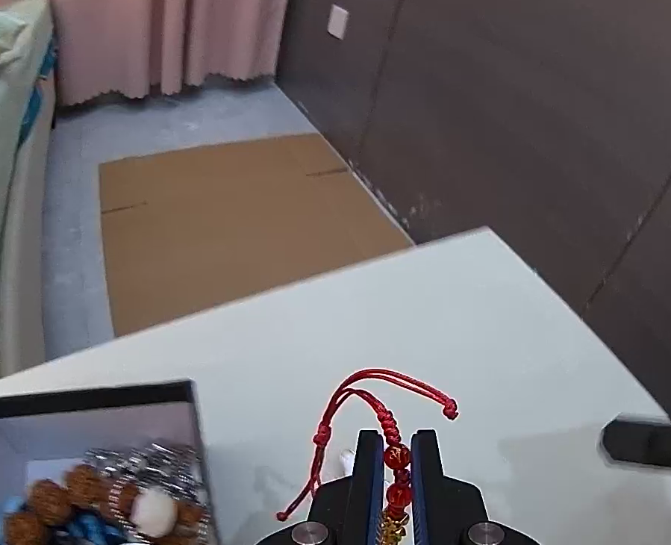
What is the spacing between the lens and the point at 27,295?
552mm

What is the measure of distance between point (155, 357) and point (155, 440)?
6.3 cm

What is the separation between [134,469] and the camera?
0.578ft

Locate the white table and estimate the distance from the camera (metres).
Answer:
(539, 344), 0.284 metres

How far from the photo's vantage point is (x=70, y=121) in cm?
128.4

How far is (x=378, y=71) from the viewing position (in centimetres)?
104.8

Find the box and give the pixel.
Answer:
(16, 403)

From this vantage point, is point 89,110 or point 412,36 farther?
point 89,110

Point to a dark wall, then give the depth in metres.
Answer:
(613, 29), 0.507 metres

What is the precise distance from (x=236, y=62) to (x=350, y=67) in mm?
515

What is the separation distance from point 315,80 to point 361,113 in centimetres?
29.7

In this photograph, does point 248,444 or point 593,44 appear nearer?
point 248,444

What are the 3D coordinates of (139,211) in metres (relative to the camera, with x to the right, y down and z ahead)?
(-0.458, -0.149, 1.002)

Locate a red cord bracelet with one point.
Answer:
[395, 466]

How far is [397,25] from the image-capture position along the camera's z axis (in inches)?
37.26

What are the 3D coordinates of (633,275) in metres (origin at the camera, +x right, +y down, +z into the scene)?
(0.429, -0.005, 0.568)

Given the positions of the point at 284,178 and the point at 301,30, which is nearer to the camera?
the point at 284,178

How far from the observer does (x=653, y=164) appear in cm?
50.7

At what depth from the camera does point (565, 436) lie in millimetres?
235

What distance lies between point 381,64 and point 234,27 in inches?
24.60

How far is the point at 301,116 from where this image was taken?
4.768 ft
